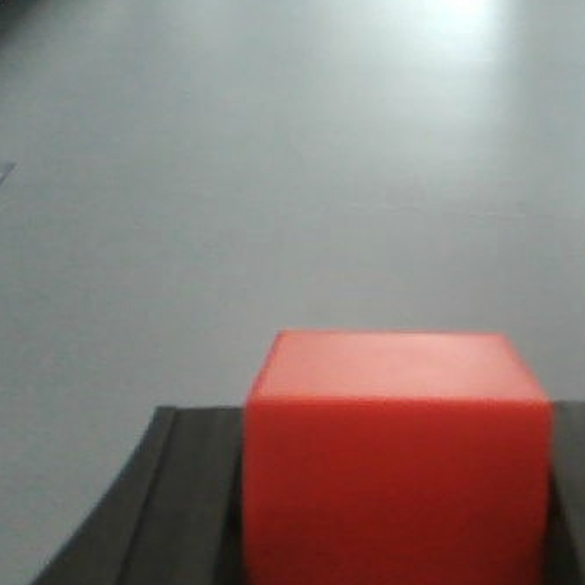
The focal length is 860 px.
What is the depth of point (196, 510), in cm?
9.3
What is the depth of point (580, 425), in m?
0.107
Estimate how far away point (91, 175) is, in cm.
188.3
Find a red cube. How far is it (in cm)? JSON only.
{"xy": [395, 458], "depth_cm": 9.1}
